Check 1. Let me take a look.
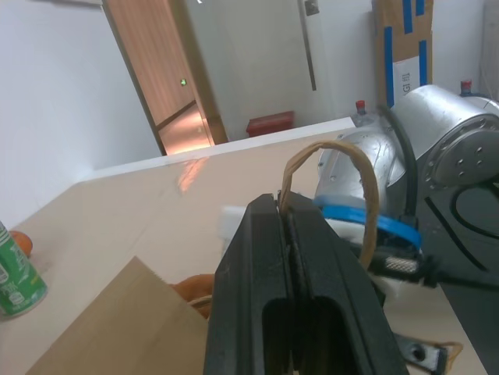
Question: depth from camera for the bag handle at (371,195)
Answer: 8.7 cm

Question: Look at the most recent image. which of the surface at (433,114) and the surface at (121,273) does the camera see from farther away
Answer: the surface at (433,114)

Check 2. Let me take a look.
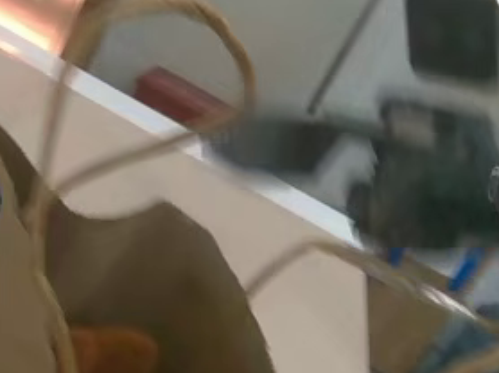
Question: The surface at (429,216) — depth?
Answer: 27.9 cm

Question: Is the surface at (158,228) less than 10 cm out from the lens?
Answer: no

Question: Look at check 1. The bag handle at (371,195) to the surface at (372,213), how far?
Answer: 0.6 cm

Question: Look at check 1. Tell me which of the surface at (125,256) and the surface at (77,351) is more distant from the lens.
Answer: the surface at (125,256)

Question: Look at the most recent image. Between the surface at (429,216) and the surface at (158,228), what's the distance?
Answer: 10.8 cm

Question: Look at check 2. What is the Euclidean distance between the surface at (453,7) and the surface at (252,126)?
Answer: 8.7 cm

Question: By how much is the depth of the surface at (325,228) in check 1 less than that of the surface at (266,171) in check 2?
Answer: 21.4 cm

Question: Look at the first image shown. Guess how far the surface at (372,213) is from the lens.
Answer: 9.0 cm

